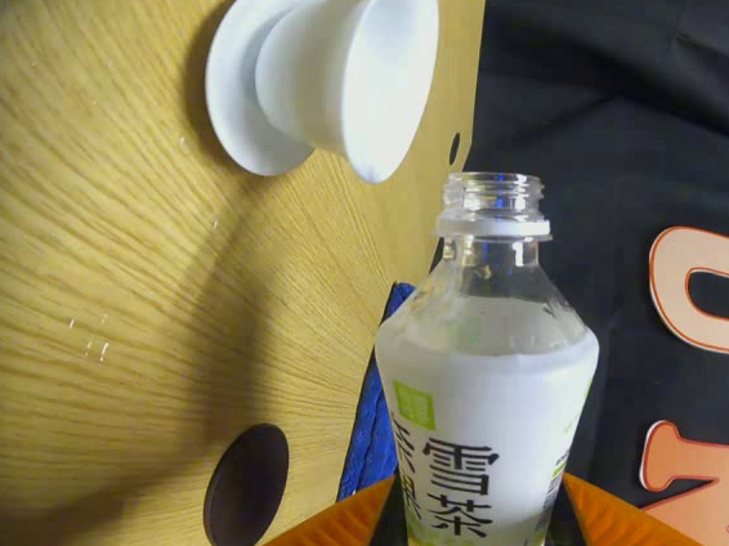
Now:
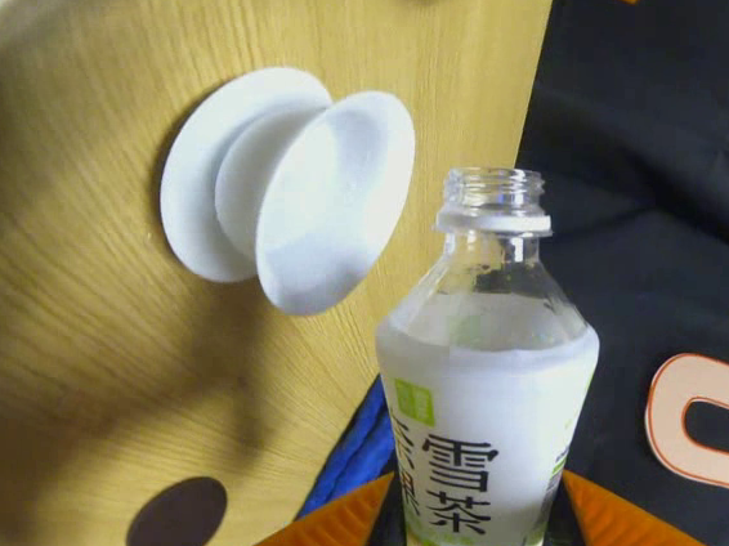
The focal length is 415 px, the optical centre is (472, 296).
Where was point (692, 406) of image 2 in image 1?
[692, 276]
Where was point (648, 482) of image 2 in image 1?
[666, 356]
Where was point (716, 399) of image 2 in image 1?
[714, 269]
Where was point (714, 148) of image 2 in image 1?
[666, 36]
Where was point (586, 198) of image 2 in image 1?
[549, 96]
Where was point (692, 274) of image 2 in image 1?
[666, 155]
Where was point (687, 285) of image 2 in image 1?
[663, 165]
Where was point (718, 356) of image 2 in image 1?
[707, 227]
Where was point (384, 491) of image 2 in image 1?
on the gripper
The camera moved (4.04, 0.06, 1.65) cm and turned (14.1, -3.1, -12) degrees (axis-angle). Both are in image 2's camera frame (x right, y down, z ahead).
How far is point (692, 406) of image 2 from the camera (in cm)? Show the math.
Same point in image 1: (692, 276)
Lens distortion: too large to triangulate
Depth ~ 59.4 cm
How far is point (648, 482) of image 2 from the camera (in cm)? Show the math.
Same point in image 1: (666, 356)
Lens distortion: too large to triangulate
Depth ~ 49.6 cm
